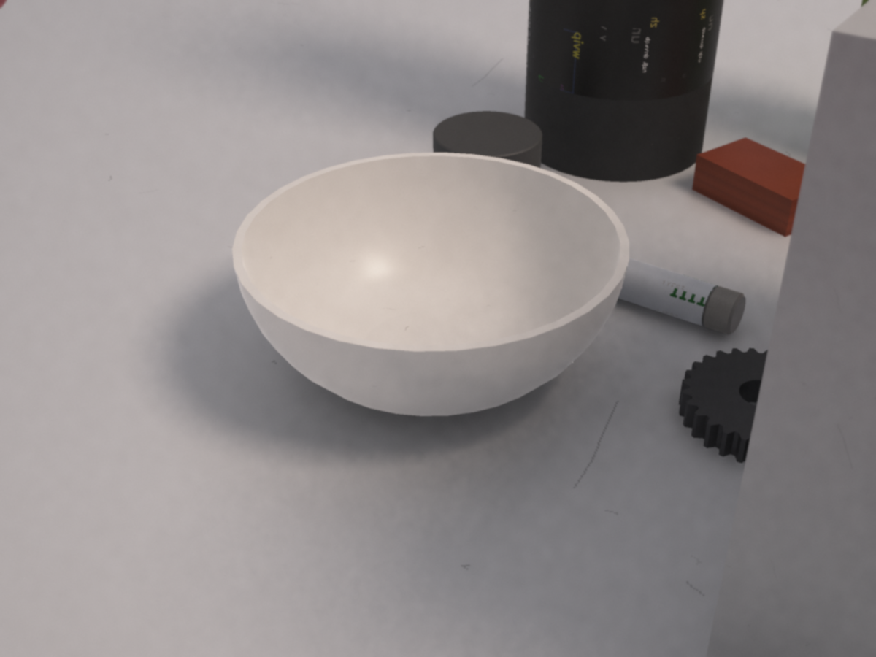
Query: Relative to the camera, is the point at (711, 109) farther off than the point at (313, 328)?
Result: Yes
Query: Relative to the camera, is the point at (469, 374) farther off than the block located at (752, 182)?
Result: No
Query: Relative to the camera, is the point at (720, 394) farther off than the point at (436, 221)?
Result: No
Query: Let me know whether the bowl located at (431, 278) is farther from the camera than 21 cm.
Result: Yes
